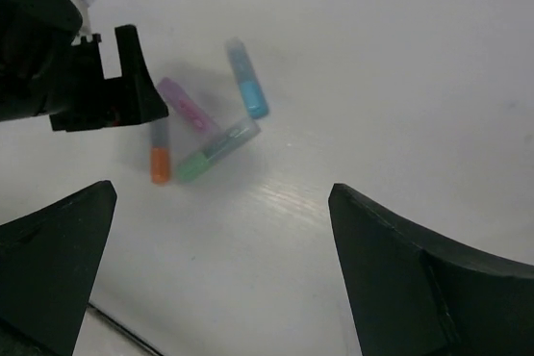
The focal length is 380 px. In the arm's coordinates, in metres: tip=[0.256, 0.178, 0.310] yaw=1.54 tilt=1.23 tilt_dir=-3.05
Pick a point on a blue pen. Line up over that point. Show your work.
Blue pen: at (252, 95)
Spot straight below the gripper: (324, 245)
Offset right in the picture ≈ -0.072 m
Offset up in the picture ≈ 0.181 m
Picture right, in the arm's axes = (cos(yaw), sin(yaw)) = (cos(1.54), sin(1.54)) = (0.031, 1.000)
Picture up, in the arm's axes = (-sin(yaw), cos(yaw)) = (-1.000, 0.031)
Move = offset right × picture right + offset up × picture up = -0.072 × (0.031, 1.000) + 0.181 × (-1.000, 0.031) = (-0.183, -0.066) m
Target = tip + move = (0.256, 0.178) + (-0.183, -0.066) = (0.073, 0.112) m
Length of the move = √((-0.183)² + (-0.066)²) = 0.195 m
Lined up to begin with (within 0.02 m)? 0.195 ≥ 0.02, so no
